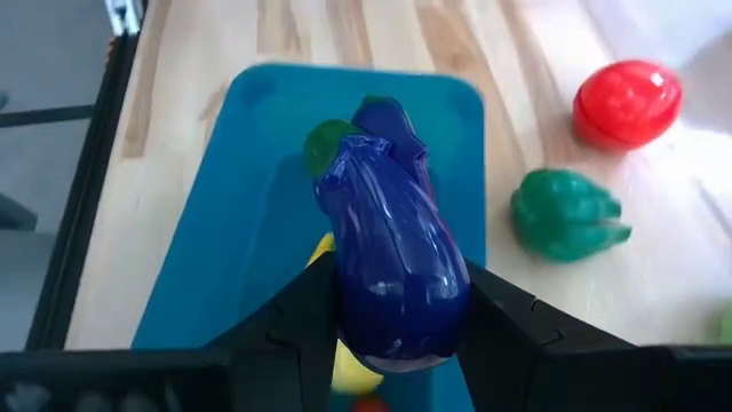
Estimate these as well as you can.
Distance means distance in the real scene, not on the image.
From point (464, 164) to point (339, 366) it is 0.113 m.
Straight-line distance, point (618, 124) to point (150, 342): 0.265 m.
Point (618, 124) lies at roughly 0.219 m from the camera.
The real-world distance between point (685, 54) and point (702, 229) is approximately 0.151 m.
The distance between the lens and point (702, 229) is 0.215 m.
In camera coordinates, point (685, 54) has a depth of 0.280 m.
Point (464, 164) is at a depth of 0.191 m.
